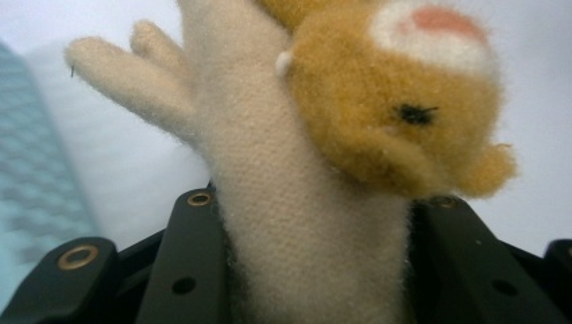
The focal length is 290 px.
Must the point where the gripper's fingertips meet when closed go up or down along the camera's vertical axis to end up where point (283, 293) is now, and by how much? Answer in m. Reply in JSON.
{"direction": "down", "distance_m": 0.027}

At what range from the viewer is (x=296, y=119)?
0.220ft

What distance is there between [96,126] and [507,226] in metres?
0.293

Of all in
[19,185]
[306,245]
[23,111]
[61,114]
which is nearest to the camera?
[306,245]

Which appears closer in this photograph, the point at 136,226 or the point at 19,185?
the point at 19,185

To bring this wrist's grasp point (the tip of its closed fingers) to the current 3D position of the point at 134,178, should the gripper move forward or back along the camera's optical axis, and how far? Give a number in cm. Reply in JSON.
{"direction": "forward", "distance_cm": 8.7}

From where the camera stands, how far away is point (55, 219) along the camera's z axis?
0.146m

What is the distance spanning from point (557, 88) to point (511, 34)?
57 mm

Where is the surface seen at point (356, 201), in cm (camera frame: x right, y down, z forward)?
(1.6, 0.9, 6.5)

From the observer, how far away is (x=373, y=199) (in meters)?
0.065

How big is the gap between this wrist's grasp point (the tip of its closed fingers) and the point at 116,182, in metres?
0.152

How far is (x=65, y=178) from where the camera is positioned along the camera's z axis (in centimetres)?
17.9

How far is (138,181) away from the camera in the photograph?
198 mm

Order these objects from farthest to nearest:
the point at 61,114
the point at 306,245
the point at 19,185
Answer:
the point at 61,114 → the point at 19,185 → the point at 306,245

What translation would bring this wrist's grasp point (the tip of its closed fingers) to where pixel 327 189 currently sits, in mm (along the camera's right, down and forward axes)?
(-1, 4, -47)

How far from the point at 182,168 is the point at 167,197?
2.2 cm

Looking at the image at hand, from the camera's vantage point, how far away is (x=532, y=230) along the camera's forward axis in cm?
19.0

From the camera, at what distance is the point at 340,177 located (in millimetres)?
65

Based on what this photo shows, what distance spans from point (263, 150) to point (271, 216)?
15mm

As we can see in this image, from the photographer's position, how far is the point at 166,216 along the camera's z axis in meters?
0.191

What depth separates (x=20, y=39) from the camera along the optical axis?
23.8 cm

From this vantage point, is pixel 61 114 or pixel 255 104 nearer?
pixel 255 104

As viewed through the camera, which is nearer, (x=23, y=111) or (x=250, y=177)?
(x=250, y=177)

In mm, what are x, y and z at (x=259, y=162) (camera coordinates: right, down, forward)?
(-6, 0, 67)

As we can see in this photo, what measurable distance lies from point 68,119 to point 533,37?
14.77 inches

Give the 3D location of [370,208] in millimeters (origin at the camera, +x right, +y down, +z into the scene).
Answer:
(19, 10, 65)

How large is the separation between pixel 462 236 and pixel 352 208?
25 mm
